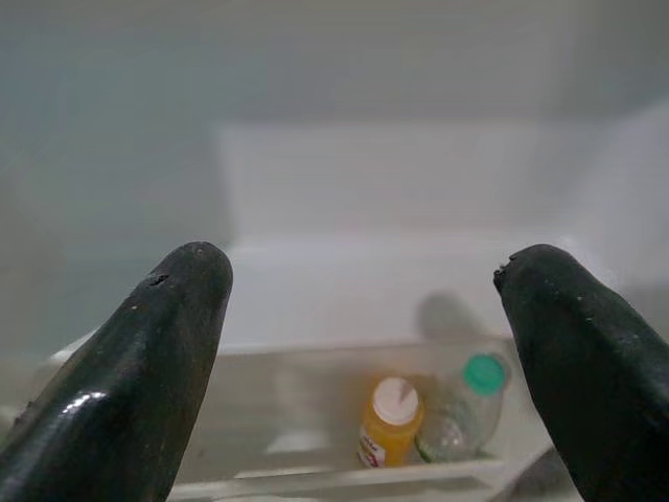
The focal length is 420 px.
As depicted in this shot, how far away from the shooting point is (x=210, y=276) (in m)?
0.088

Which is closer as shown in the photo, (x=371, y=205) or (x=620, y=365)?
(x=620, y=365)

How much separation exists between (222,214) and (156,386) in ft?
0.483

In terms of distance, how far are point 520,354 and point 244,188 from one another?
141mm

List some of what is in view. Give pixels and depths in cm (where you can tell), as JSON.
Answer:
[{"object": "clear bottle", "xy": [460, 406]}, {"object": "bottom door bin", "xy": [315, 476], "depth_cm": 41.0}]

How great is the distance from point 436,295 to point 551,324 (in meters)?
0.130

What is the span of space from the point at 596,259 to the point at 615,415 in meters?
0.181

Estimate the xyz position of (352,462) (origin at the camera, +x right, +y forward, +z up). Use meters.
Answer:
(0.018, 0.424, -0.219)

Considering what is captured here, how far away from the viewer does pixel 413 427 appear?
14.00 inches

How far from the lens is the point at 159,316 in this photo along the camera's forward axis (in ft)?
0.219

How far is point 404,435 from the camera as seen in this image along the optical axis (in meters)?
0.354

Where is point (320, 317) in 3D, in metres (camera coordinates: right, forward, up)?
(-0.007, 0.199, -0.033)

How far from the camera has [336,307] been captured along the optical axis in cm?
20.2

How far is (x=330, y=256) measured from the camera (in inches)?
8.62

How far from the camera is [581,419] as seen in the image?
0.069 meters

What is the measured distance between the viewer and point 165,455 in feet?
0.221

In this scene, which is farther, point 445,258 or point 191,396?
point 445,258

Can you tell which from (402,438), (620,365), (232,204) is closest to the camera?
(620,365)
